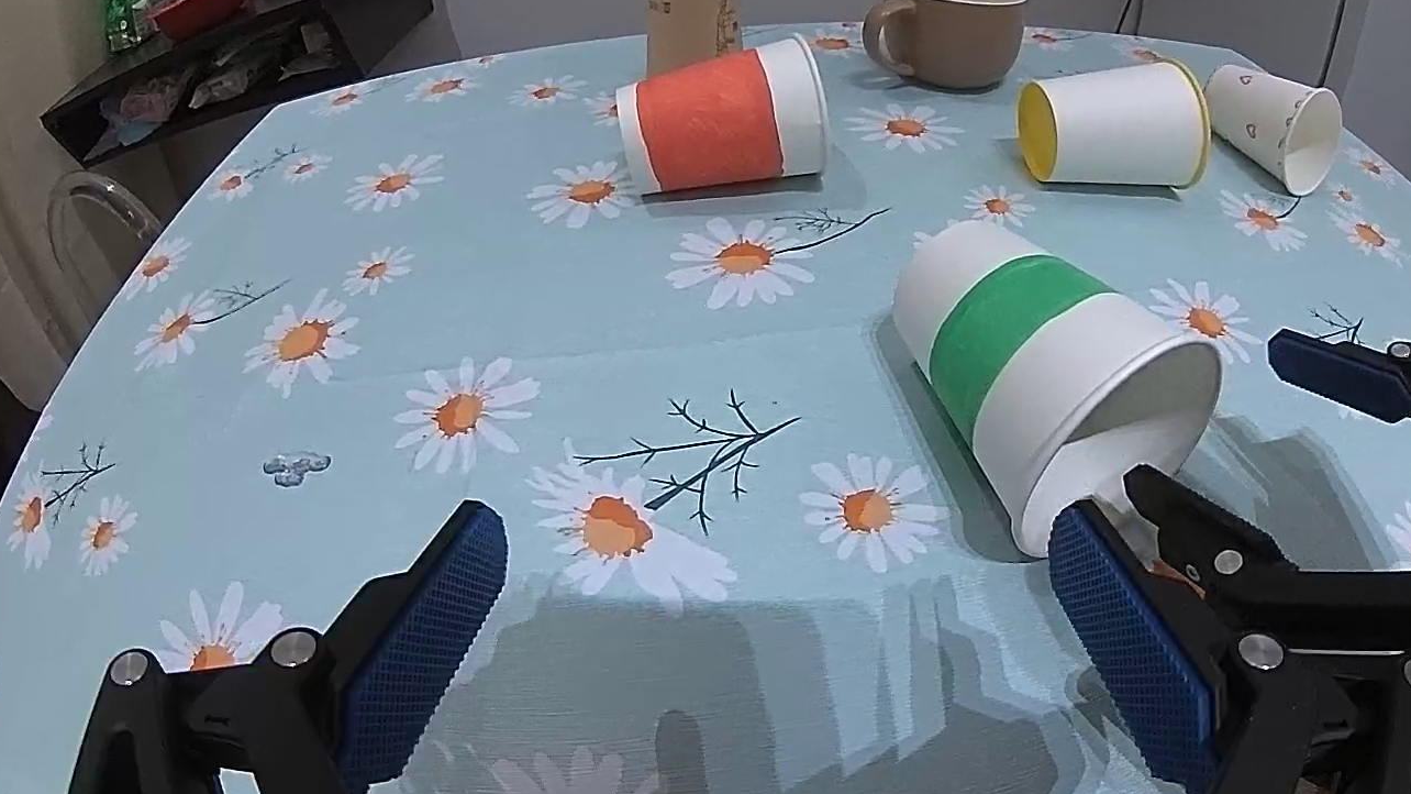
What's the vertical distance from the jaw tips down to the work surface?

I'd estimate 5.9cm.

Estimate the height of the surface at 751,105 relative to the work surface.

Its height is 5.0cm.

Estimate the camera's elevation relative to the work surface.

The camera is at 17.2cm.

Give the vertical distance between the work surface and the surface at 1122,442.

It's 1.7cm up.

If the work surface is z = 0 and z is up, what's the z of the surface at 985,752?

Its height is 0.0cm.

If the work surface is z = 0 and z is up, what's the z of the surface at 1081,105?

It's 4.9cm up.

